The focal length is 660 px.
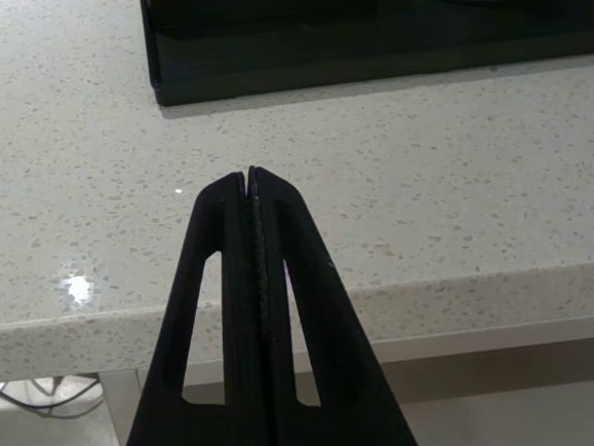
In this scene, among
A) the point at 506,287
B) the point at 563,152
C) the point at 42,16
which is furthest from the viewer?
the point at 42,16

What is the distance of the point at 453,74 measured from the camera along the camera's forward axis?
1.280 feet

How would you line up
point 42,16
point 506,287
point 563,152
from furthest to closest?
point 42,16 > point 563,152 > point 506,287

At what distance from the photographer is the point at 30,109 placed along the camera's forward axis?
348 mm

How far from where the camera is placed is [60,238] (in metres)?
0.282

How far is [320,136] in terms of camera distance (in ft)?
1.128

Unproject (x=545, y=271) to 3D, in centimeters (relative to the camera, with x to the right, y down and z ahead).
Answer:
(10.2, 2.0, 29.7)

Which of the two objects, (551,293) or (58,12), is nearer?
(551,293)

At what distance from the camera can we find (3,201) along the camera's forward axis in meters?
0.296

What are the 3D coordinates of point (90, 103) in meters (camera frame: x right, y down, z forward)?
(-0.113, -0.065, 0.352)

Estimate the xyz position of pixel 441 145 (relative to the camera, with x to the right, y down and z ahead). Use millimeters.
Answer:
(69, -38, 343)

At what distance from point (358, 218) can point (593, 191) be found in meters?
0.110

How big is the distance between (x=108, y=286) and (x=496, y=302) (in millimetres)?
168

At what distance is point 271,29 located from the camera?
42.8 cm

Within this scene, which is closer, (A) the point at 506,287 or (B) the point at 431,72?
(A) the point at 506,287

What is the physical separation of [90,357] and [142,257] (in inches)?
1.90

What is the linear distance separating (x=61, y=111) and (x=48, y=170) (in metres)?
0.048

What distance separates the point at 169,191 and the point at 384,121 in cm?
12.0

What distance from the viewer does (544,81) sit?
38.9cm

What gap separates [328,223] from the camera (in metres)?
0.301

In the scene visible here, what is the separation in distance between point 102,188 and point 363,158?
12.7 cm

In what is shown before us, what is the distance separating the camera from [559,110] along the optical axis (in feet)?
1.215
